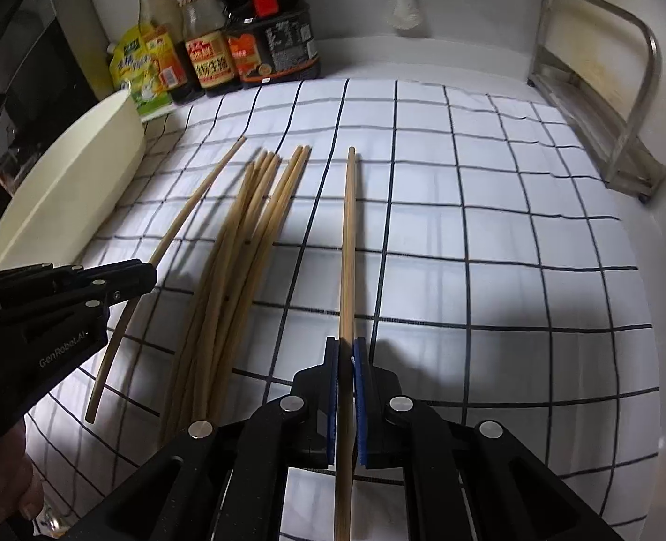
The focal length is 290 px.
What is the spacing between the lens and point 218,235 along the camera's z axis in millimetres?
179

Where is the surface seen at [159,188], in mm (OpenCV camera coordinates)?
(-163, -78, 228)

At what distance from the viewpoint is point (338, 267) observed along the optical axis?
0.520 feet

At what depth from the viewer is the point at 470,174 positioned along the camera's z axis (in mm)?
177

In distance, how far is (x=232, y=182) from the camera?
210 mm

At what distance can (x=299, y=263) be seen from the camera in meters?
0.164

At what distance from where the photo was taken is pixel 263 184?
197 mm

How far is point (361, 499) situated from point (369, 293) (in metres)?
0.103

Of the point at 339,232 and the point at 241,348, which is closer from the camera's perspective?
the point at 241,348

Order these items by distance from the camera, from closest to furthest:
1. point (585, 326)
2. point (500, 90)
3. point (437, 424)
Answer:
1. point (437, 424)
2. point (585, 326)
3. point (500, 90)

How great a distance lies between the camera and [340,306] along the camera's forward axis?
139mm

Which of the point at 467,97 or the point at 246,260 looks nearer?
the point at 246,260

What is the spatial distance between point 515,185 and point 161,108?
0.500 metres

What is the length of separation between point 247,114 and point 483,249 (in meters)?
0.250

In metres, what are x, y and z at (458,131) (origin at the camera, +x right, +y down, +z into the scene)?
(0.100, -0.114, 0.198)

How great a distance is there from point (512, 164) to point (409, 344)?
0.509 ft

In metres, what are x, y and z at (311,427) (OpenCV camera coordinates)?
(-0.006, 0.041, 0.068)

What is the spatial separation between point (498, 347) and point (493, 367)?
0.036 ft

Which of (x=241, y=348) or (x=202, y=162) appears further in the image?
(x=202, y=162)

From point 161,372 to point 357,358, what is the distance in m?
0.120

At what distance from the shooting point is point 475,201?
166 millimetres

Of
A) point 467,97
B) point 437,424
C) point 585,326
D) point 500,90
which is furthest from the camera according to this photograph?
point 500,90

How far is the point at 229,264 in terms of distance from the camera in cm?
16.5
